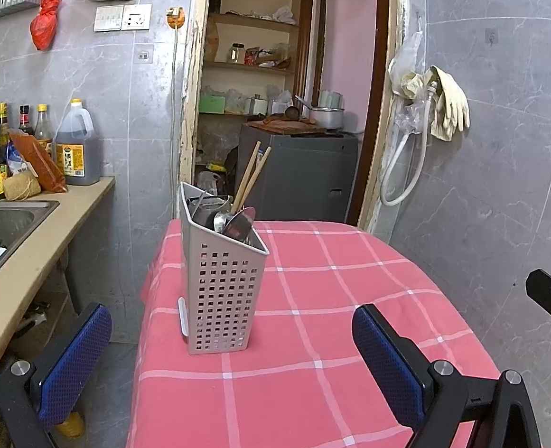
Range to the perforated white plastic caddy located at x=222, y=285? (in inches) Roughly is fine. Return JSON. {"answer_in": 10}
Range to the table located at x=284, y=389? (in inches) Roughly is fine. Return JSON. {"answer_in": 10}
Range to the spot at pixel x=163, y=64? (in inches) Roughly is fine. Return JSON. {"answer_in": 28}
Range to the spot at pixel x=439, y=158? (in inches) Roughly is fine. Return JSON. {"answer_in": 35}
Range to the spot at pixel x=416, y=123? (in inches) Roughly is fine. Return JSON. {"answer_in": 33}
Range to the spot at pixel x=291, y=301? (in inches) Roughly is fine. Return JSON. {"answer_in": 17}
